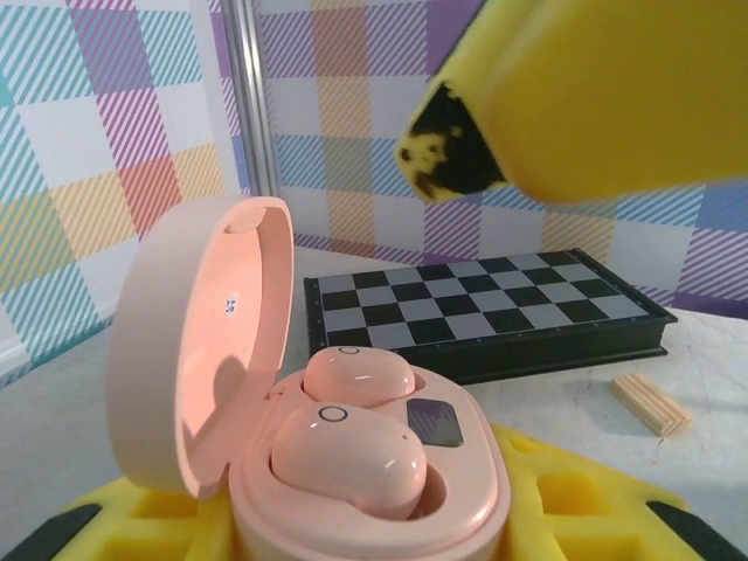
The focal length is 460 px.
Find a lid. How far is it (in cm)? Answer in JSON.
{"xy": [222, 330], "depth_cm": 8.0}
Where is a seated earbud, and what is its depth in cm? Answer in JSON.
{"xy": [344, 452], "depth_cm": 5.6}
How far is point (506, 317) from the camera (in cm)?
46.0
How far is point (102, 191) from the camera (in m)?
0.56
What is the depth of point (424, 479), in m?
0.06
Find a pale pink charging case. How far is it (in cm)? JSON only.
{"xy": [199, 406], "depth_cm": 6.9}
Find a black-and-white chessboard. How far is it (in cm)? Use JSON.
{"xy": [482, 320], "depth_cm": 45.6}
